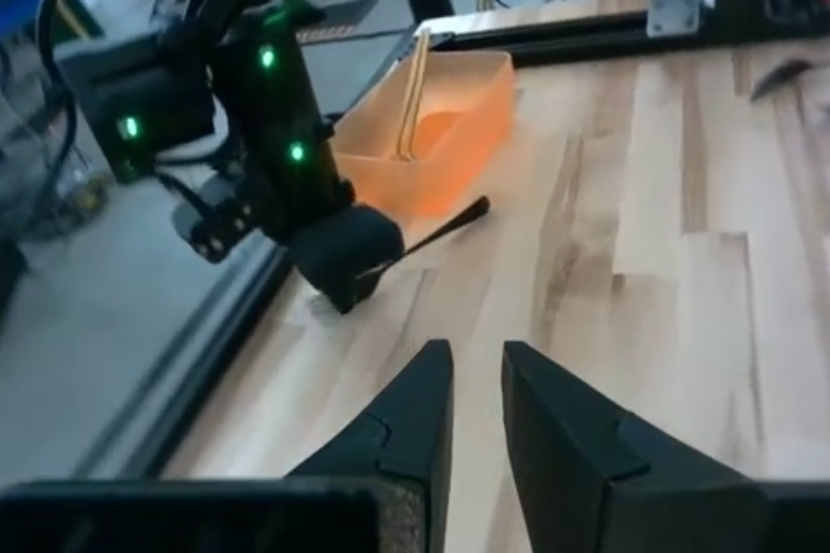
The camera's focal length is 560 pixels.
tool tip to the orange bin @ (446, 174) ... 38.4 cm
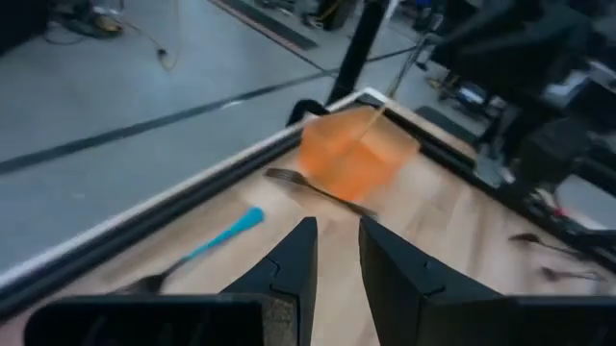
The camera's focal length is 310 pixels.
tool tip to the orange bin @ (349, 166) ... 33.4 cm
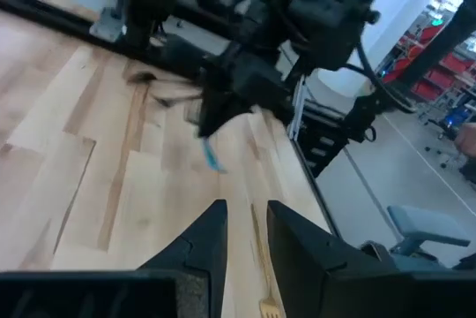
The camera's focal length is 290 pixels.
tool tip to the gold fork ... 24.0 cm
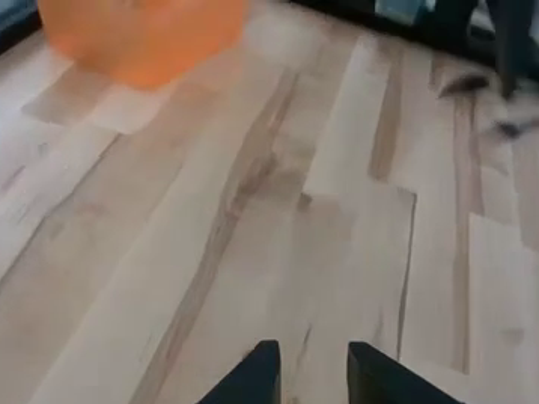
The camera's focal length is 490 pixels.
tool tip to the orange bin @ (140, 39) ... 34.1 cm
